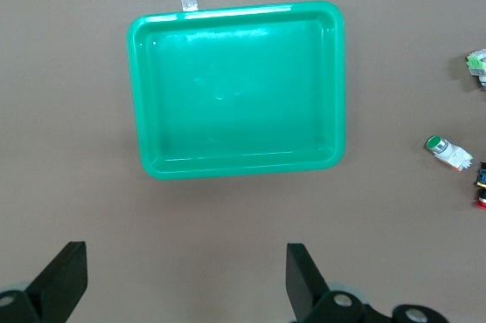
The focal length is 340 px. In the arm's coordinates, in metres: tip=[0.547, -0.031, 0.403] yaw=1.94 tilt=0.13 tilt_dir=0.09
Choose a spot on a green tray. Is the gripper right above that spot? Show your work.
Green tray: at (238, 87)
Going straight down, the gripper lands at: (211, 108)
Gap right in the image ≈ 0.045 m
Gap up in the image ≈ 0.034 m
Image right, in the arm's axes = (cos(yaw), sin(yaw)) = (cos(1.94), sin(1.94)) = (-0.361, 0.933)
Image up, in the arm's axes = (-sin(yaw), cos(yaw)) = (-0.933, -0.361)
Move = gap right × image right + gap up × image up = 0.045 × (-0.361, 0.933) + 0.034 × (-0.933, -0.361) = (-0.048, 0.030) m
New position = tip + move = (0.547, -0.031) + (-0.048, 0.030) = (0.499, -0.001) m
Length of the move = √((-0.048)² + 0.030²) = 0.057 m
Lined up (within 0.02 m)? 0.057 ≥ 0.02, so no
